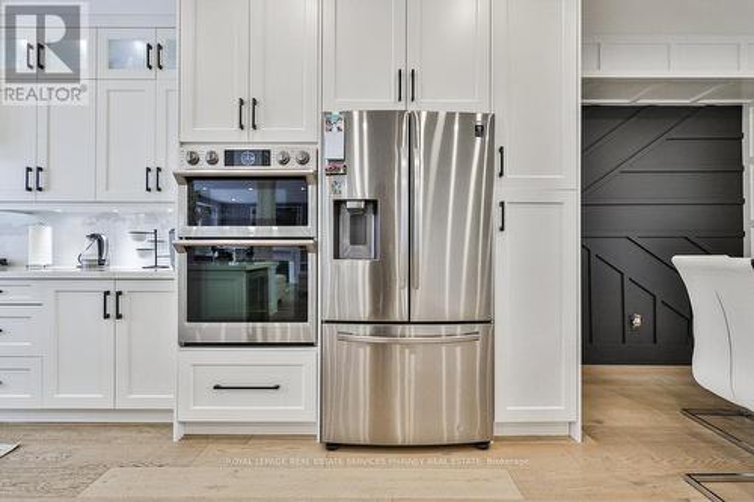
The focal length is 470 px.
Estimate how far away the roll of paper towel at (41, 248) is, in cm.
315.4
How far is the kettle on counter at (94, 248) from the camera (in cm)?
316.9
